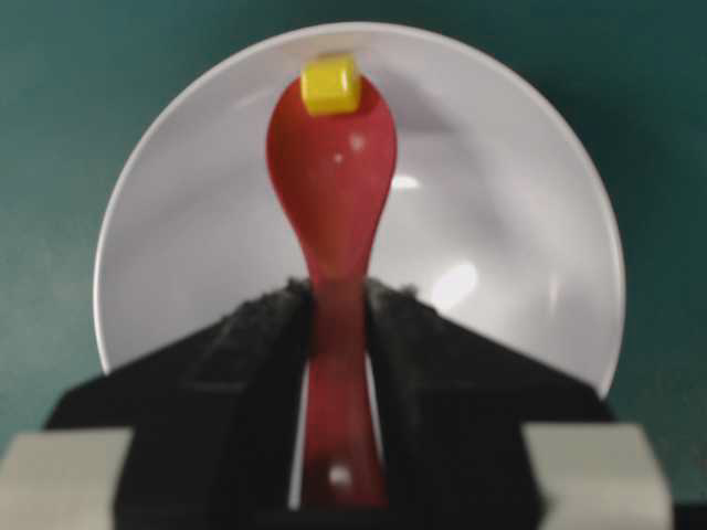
Prompt: how far away is point (493,194) from the camera in this shot
Use a full sentence.
Response: The photo places point (493,194) at a depth of 254 millimetres.

Prompt: What's the camera depth reading for point (229,197)? Use a full sentence.
Response: In this image, the depth of point (229,197) is roughly 262 millimetres.

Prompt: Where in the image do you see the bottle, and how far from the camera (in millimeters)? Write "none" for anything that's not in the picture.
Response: none

Prompt: How far does the camera sit from the bowl at (496,221)? Use a full sentence. Write "none" for anything that's not in the picture.
Response: The bowl at (496,221) sits 256 millimetres from the camera.

